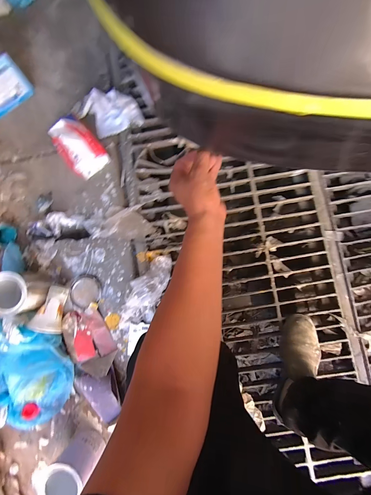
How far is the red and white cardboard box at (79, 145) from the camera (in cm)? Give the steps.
Edges: (57, 120), (98, 172)
True span ≈ 20.0 cm
Apparent span = sqrt((98 - 57)^2 + (172 - 120)^2) = 66 px
Focal length ≈ 240 px
Distance = focal length * true span / apparent span = 240 * 20.0 / 66 = 72.7 cm
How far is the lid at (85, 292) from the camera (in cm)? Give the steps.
Edges: (84, 274), (84, 309)
True span ≈ 10.7 cm
Apparent span = 309 - 274 = 35 px
Distance = focal length * true span / apparent span = 240 * 10.7 / 35 = 73.4 cm
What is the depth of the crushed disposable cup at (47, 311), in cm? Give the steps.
Edges: (53, 285), (44, 333)
True span ≈ 14.0 cm
Apparent span = sqrt((53 - 44)^2 + (333 - 285)^2) = 49 px
Distance = focal length * true span / apparent span = 240 * 14.0 / 49 = 68.6 cm
